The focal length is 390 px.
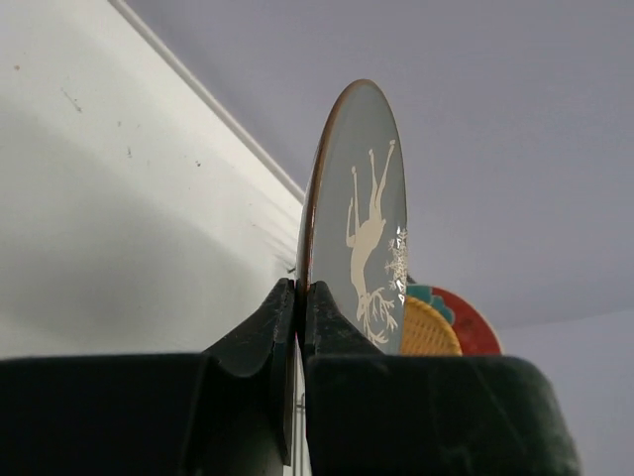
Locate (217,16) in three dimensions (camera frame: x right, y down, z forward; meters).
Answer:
(-0.110, -0.244, 0.413)

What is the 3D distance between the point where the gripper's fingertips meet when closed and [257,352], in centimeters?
7.1

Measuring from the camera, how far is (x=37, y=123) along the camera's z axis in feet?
0.895

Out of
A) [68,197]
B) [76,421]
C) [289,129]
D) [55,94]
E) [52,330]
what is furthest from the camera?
[289,129]

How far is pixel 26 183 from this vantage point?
0.248 meters

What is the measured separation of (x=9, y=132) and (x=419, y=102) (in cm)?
41.9

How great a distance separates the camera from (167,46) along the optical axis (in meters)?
0.433

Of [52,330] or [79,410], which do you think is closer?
[79,410]

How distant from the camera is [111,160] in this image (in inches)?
12.48

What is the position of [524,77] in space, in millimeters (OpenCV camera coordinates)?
(241, -195, 451)

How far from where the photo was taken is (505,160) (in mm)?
557

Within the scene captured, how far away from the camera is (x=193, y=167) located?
406 millimetres

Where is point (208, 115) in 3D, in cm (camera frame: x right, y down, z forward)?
(-13.1, -15.1, 45.5)

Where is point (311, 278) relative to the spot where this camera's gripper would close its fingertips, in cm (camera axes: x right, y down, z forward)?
(0.3, -0.3, 0.2)

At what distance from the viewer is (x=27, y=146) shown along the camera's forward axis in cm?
26.1

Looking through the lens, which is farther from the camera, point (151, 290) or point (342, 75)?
point (342, 75)

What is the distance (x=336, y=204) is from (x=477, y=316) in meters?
0.375

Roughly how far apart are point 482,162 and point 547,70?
147 millimetres

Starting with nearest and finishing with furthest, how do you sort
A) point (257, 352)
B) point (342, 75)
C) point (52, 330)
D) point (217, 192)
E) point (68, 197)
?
point (257, 352) → point (52, 330) → point (68, 197) → point (217, 192) → point (342, 75)

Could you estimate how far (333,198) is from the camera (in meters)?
0.172

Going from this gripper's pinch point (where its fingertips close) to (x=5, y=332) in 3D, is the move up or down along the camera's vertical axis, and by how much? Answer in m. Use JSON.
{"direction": "down", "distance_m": 0.034}

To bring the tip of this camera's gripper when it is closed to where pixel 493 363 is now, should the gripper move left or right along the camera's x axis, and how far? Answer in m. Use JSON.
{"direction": "right", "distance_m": 0.021}

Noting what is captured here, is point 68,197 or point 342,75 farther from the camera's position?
point 342,75

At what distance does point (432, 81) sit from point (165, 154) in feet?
1.039

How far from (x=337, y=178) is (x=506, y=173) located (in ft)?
1.613

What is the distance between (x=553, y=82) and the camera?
1.490ft

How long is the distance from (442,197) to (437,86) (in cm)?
20.8
